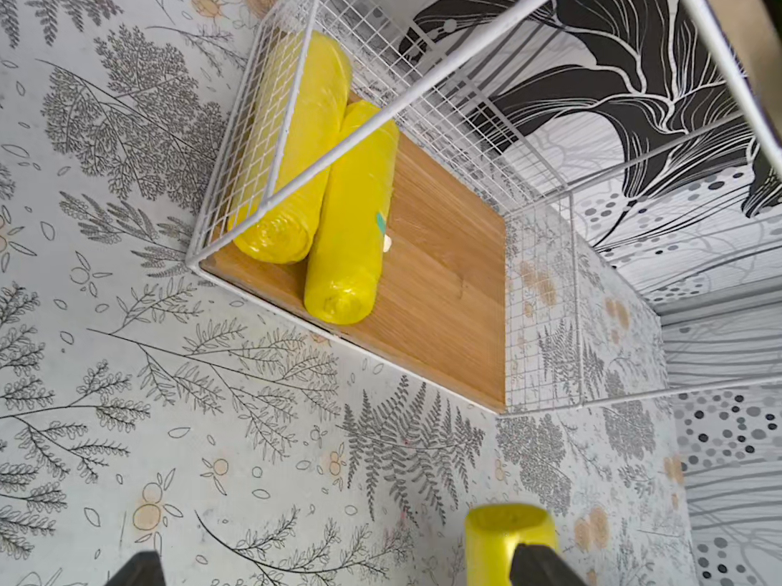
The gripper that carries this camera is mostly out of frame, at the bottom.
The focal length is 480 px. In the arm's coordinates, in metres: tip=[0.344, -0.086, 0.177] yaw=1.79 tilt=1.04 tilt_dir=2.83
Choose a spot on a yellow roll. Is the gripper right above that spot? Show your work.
Yellow roll: at (347, 250)
Where the gripper would land: (90, 526)
Offset right in the image ≈ 0.101 m
Offset up in the image ≈ 0.135 m
Image right, in the arm's axes = (cos(yaw), sin(yaw)) = (cos(1.79), sin(1.79)) = (-0.217, 0.976)
Image up, in the arm's axes = (-sin(yaw), cos(yaw)) = (-0.976, -0.217)
Move = offset right × image right + offset up × image up = 0.101 × (-0.217, 0.976) + 0.135 × (-0.976, -0.217) = (-0.154, 0.069) m
New position = tip + move = (0.344, -0.086) + (-0.154, 0.069) = (0.190, -0.017) m
Distance to move = √((-0.154)² + 0.069²) = 0.169 m
Lined up (within 0.02 m)? 0.169 ≥ 0.02, so no
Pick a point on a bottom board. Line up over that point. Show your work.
Bottom board: at (433, 328)
Where the gripper would land: (90, 526)
Offset right in the image ≈ 0.228 m
Offset up in the image ≈ 0.126 m
Image right, in the arm's axes = (cos(yaw), sin(yaw)) = (cos(1.79), sin(1.79)) = (-0.217, 0.976)
Image up, in the arm's axes = (-sin(yaw), cos(yaw)) = (-0.976, -0.217)
Move = offset right × image right + offset up × image up = 0.228 × (-0.217, 0.976) + 0.126 × (-0.976, -0.217) = (-0.172, 0.195) m
New position = tip + move = (0.344, -0.086) + (-0.172, 0.195) = (0.172, 0.109) m
Distance to move = √((-0.172)² + 0.195²) = 0.260 m
Lined up before moving (within 0.02 m)? 0.260 ≥ 0.02, so no
